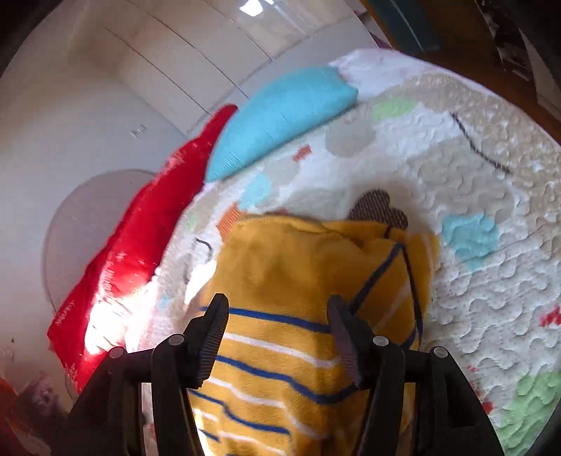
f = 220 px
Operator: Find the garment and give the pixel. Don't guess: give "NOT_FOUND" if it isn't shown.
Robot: <288, 281>
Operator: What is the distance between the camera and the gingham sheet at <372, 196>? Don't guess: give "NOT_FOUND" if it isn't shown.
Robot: NOT_FOUND
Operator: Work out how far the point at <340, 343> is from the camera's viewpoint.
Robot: 92 mm.
